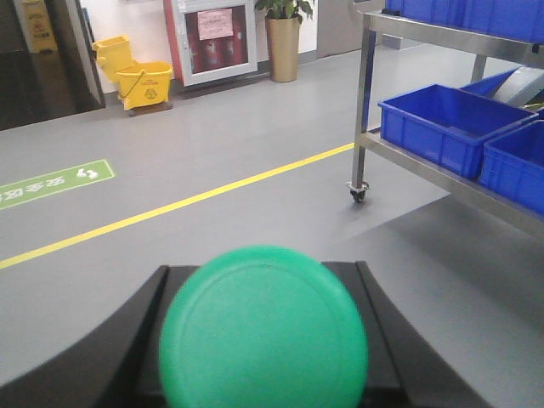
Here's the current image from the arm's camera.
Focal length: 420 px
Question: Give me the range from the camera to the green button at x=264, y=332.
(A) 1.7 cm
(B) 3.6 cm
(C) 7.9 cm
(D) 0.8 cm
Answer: (C)

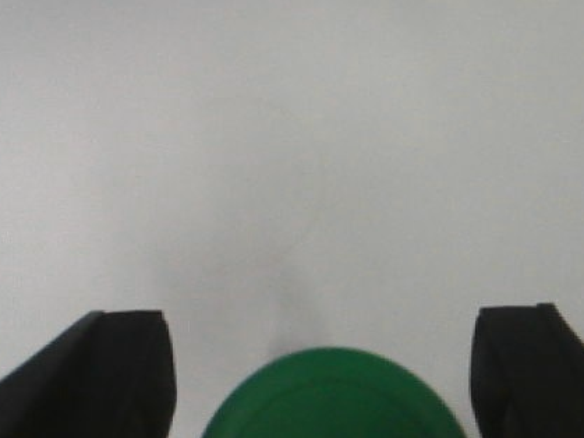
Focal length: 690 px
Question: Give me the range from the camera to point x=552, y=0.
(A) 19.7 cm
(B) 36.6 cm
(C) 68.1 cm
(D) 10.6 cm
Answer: (A)

